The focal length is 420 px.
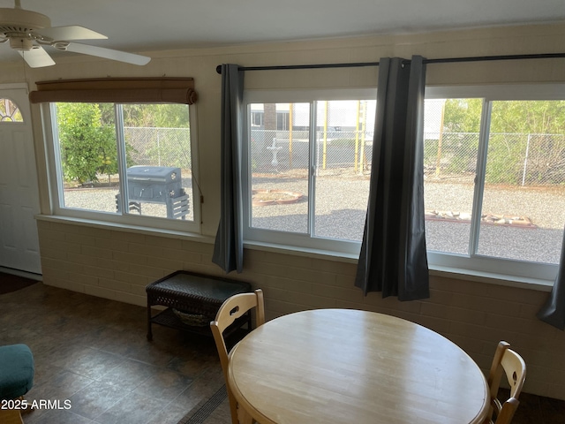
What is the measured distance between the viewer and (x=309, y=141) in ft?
10.3

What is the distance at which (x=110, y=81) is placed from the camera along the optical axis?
3639 mm

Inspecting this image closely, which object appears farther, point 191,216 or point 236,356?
point 191,216

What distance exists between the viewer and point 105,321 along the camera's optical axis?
3652 millimetres

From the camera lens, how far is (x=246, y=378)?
1649mm

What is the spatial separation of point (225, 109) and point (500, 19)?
1.85 metres

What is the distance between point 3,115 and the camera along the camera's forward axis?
4457mm

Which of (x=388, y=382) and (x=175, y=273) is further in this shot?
(x=175, y=273)

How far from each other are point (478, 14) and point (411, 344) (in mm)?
1743

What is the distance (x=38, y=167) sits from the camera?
430 centimetres

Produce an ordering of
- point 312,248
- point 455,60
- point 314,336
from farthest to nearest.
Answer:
point 312,248 > point 455,60 > point 314,336

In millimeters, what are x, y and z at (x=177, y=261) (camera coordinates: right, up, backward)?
(-939, -436, -3744)

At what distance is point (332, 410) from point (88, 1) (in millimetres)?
2209

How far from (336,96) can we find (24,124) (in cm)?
331

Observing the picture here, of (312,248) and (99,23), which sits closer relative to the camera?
(99,23)

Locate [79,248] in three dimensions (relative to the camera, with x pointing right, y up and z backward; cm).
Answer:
(-202, -36, -418)

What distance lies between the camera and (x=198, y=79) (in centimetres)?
338

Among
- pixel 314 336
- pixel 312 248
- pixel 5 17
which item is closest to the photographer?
pixel 5 17

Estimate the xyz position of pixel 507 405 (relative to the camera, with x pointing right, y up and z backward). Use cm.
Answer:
(74, -64, -138)

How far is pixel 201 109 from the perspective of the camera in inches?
134

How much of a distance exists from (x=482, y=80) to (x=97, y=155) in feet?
10.9

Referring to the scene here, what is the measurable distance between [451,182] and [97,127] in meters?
3.15

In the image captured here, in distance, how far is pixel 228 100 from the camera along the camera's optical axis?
3137 millimetres
